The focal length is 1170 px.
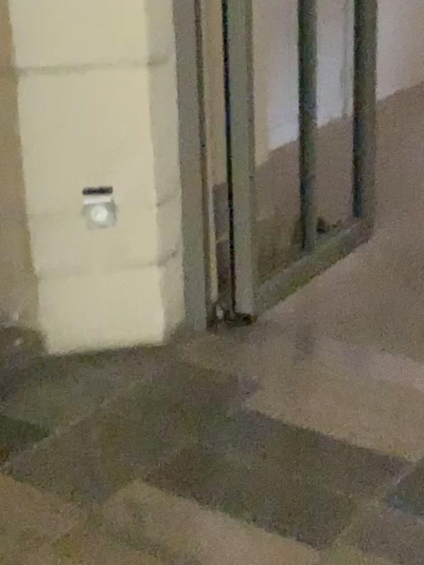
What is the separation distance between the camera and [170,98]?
10.3 ft

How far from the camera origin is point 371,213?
433cm

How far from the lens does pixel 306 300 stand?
3648 mm

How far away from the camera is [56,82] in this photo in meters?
3.02

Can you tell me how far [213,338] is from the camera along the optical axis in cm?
342

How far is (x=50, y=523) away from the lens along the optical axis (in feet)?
8.48

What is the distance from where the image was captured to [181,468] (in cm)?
277

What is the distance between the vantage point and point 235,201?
3601 millimetres

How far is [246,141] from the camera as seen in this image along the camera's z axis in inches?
143
